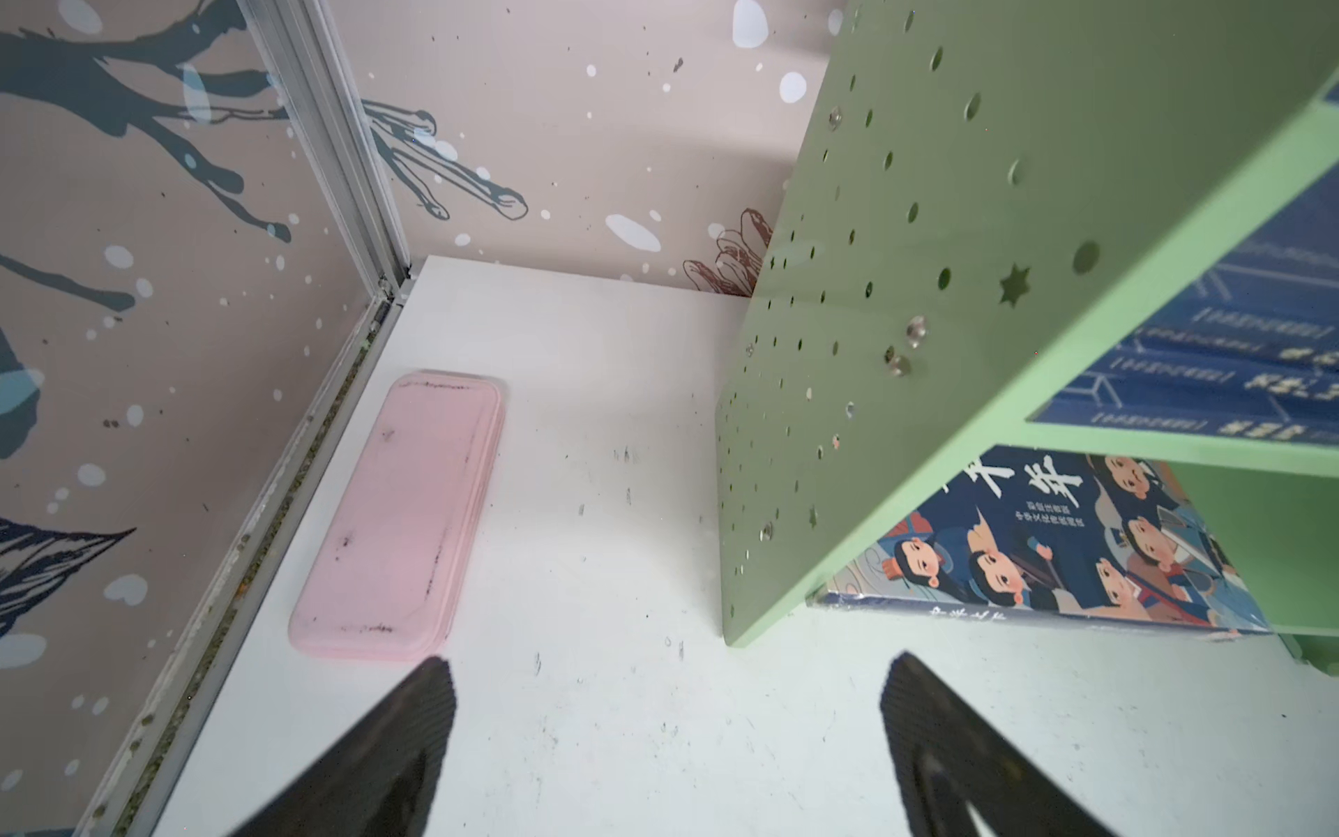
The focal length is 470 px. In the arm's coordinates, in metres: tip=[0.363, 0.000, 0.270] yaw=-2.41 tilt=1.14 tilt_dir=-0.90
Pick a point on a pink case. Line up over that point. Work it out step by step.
Pink case: at (379, 597)
Going straight down, the gripper lands at: (608, 769)
Offset right in the picture ~ -0.153 m
Offset up in the picture ~ 0.082 m
Picture right, in the arm's axes = (cos(yaw), sin(yaw)) = (cos(-2.41), sin(-2.41)) = (-0.744, -0.668)
Picture up, in the arm's axes = (-sin(yaw), cos(yaw)) = (0.668, -0.744)
Move = offset right * picture right + offset up * picture up = -0.153 * (-0.744, -0.668) + 0.082 * (0.668, -0.744) = (0.169, 0.041) m
New position = tip + move = (0.363, 0.000) + (0.169, 0.041) = (0.532, 0.041) m
Length of the move = sqrt(0.169**2 + 0.041**2) = 0.174 m
Lined up before moving (within 0.02 m)? 0.174 >= 0.02, so no
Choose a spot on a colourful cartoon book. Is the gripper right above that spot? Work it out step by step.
Colourful cartoon book: at (1053, 536)
Going straight down, the gripper lands at: (608, 769)
Offset right in the picture ~ 0.221 m
Offset up in the picture ~ 0.085 m
Picture right, in the arm's axes = (cos(yaw), sin(yaw)) = (cos(-2.41), sin(-2.41)) = (-0.744, -0.668)
Picture up, in the arm's axes = (-sin(yaw), cos(yaw)) = (0.668, -0.744)
Move = offset right * picture right + offset up * picture up = 0.221 * (-0.744, -0.668) + 0.085 * (0.668, -0.744) = (-0.108, -0.211) m
New position = tip + move = (0.363, 0.000) + (-0.108, -0.211) = (0.255, -0.211) m
Length of the move = sqrt((-0.108)**2 + (-0.211)**2) = 0.237 m
Lined up (within 0.02 m)? 0.237 >= 0.02, so no
